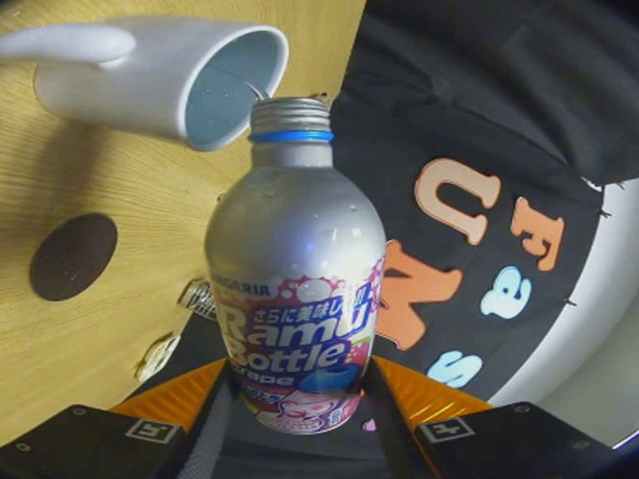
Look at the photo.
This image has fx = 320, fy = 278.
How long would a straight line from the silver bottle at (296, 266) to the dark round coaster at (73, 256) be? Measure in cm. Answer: 20.9
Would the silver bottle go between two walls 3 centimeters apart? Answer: No
